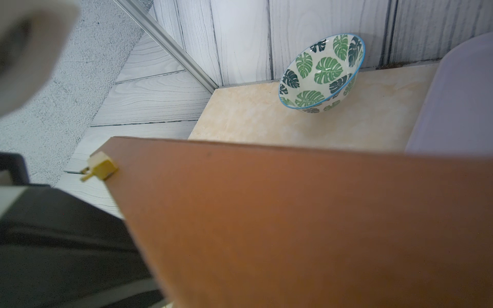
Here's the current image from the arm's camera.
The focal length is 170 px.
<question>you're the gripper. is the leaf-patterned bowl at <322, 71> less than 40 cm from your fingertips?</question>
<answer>yes</answer>
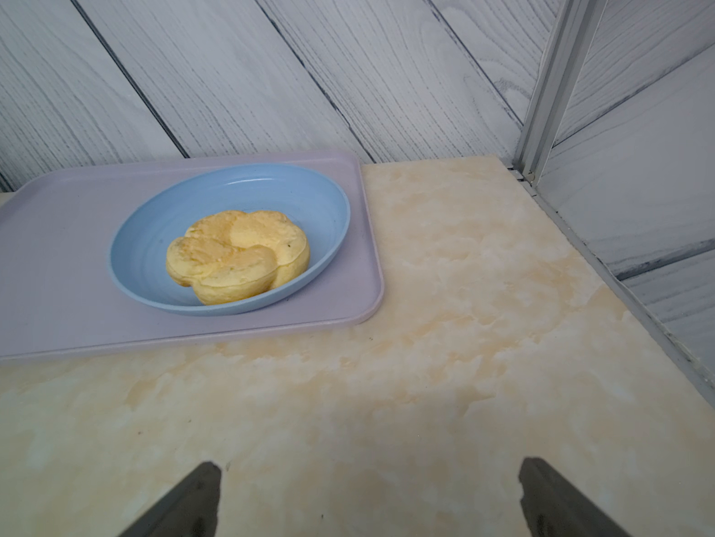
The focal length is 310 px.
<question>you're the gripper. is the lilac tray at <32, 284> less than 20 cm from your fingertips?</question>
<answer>no</answer>
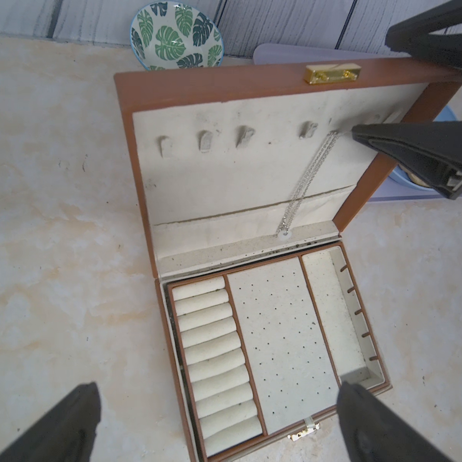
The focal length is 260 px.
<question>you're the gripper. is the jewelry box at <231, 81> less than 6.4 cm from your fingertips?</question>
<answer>no</answer>
